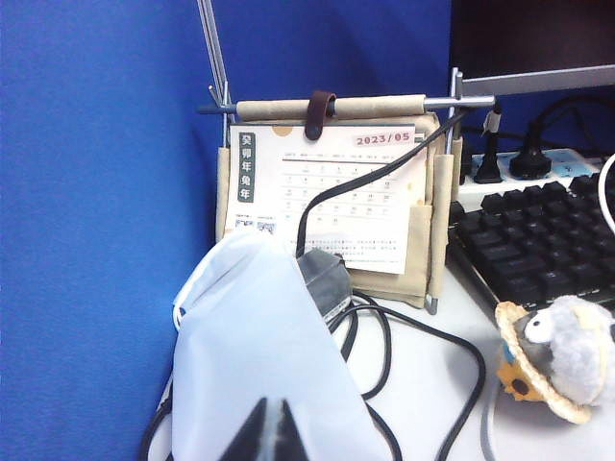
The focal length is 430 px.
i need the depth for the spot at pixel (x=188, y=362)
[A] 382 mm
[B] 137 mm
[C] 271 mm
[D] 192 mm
C
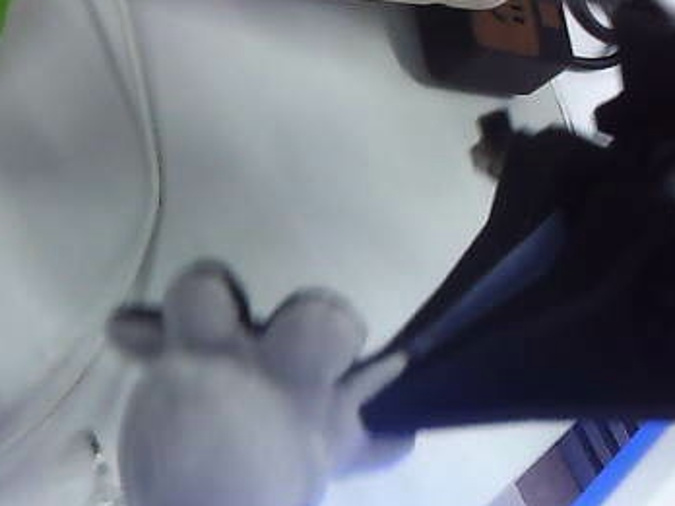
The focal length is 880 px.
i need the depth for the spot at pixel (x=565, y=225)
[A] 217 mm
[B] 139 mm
A
